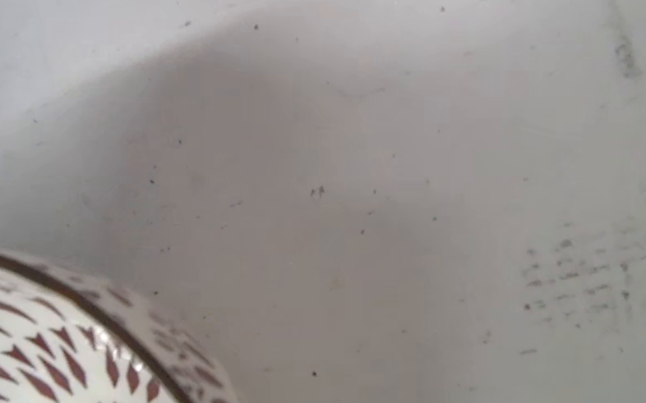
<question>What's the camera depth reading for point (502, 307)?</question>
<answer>140 mm.</answer>
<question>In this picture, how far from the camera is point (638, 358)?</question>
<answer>134 mm.</answer>
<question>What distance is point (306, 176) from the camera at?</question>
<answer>154 mm.</answer>
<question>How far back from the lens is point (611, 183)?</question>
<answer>141 mm.</answer>
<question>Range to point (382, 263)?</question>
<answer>147 mm.</answer>
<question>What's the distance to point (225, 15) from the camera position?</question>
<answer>166 mm.</answer>
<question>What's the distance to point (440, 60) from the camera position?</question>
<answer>153 mm.</answer>
